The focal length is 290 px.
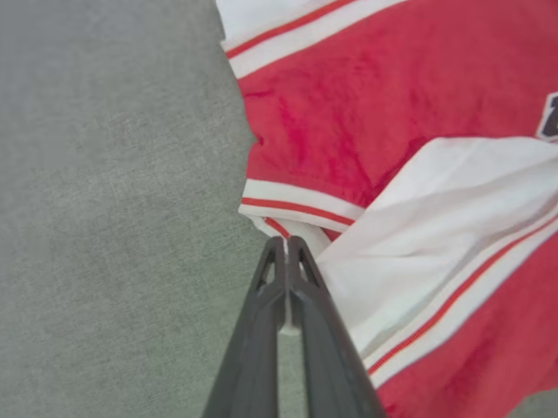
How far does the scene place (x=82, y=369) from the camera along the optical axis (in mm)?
169

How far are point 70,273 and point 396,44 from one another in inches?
8.62

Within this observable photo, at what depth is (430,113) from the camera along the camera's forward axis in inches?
5.26

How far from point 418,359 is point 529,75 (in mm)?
144

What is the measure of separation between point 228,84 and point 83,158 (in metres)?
0.097

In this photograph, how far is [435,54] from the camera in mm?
132

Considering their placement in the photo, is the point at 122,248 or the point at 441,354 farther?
the point at 122,248

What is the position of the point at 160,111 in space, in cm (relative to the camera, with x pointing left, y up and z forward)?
(6.7, 5.6, 16.3)

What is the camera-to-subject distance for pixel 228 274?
0.154 m

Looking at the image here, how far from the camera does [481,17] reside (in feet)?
0.426

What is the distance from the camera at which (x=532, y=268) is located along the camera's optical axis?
0.121 m

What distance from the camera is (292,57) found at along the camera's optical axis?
0.144m

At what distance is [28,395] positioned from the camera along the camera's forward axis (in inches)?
7.00

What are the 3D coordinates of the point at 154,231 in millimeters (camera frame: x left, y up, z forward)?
(68, -12, 161)

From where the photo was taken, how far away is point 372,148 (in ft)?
0.446

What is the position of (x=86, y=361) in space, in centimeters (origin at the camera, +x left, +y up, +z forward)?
(11.2, -8.9, 16.9)

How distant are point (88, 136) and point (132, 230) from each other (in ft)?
0.208

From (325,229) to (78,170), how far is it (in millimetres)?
149

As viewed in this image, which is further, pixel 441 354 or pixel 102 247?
pixel 102 247

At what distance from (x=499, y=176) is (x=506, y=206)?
1.4 centimetres
